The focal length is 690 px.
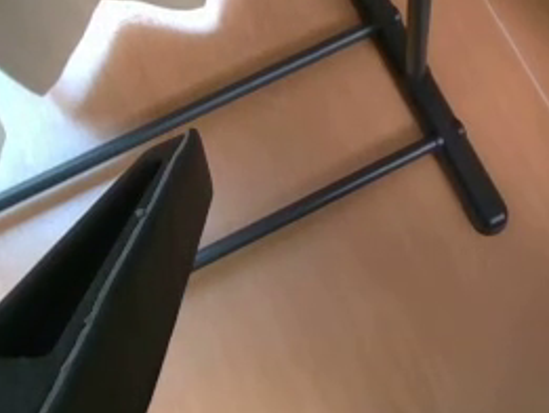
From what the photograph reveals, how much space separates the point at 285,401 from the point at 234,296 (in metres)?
0.128

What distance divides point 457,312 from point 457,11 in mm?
372

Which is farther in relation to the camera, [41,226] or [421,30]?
[41,226]

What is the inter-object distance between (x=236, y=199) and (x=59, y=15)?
27.4 centimetres

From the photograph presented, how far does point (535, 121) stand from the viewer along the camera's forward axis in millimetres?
778

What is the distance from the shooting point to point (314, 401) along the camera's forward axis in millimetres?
755

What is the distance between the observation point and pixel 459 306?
0.747 m

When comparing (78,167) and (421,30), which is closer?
(421,30)

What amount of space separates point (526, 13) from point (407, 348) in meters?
0.434

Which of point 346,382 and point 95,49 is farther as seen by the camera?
point 95,49

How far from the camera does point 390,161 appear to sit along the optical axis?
77.8 centimetres

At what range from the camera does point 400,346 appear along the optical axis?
0.750m

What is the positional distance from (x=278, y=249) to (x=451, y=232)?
197 mm

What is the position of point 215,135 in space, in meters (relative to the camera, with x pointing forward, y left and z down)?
(0.842, 0.065, -0.084)

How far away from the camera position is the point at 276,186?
81.6cm

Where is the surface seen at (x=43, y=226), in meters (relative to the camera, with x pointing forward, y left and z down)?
(0.856, 0.257, 0.021)

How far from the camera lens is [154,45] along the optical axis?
35.18 inches

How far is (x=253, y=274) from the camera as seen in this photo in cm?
79.9

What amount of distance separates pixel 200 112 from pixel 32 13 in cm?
20.0

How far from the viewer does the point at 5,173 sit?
878mm

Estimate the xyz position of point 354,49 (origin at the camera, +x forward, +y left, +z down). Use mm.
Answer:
(842, -99, -194)
